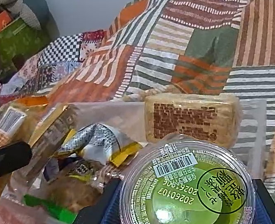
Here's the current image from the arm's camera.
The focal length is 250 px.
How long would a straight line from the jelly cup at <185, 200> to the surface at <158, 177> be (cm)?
Approx. 1.6 centimeters
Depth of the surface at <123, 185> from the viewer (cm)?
Approx. 10.8 centimeters
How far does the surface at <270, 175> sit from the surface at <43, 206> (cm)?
Approx. 21.6 centimeters
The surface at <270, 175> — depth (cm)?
Approx. 22.2 centimeters
